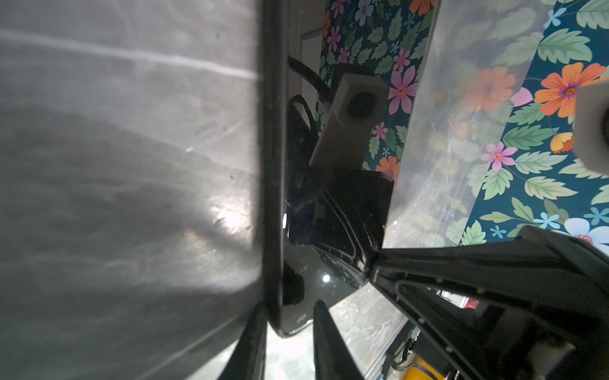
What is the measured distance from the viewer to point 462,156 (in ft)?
0.871

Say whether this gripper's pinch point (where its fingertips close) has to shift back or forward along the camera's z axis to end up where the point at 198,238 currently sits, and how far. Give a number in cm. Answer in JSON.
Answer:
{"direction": "back", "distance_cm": 2.9}

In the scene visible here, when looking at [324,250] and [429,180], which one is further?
[429,180]

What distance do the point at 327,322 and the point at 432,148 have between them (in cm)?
16.9

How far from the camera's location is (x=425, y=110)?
14.7 cm

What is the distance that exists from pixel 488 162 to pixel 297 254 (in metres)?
0.585

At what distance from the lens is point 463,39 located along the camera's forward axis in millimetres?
153

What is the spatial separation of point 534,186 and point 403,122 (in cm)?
61.1

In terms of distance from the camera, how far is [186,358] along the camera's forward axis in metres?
0.077

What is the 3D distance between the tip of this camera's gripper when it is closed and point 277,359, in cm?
4.6

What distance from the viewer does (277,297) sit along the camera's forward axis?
9.4 centimetres

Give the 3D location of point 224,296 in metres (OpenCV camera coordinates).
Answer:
(-0.025, 0.036, 0.080)

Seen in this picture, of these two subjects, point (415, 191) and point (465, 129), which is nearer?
point (415, 191)

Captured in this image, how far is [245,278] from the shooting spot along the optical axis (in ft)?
0.274

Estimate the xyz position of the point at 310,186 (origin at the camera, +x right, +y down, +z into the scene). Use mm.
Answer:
(8, -2, 87)

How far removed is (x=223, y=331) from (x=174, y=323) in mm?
23

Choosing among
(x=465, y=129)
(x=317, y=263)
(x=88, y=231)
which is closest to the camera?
(x=88, y=231)

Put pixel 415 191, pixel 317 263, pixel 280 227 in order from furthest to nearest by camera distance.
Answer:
1. pixel 415 191
2. pixel 317 263
3. pixel 280 227

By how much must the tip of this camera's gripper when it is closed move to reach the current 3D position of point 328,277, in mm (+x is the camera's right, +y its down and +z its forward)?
(20, -8, 20)

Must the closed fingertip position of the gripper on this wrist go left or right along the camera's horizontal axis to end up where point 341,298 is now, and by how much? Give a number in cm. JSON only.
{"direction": "right", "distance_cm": 3.2}

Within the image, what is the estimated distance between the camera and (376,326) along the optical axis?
24.8 centimetres

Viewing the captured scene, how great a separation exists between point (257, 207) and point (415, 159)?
14.2 cm

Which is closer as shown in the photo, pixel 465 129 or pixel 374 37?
pixel 374 37

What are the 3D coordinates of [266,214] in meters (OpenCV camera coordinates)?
(-0.010, 0.008, 0.080)

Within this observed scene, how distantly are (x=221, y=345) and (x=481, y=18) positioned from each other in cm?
26.4

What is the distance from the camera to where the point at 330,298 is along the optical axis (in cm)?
12.5

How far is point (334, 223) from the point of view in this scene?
99 millimetres
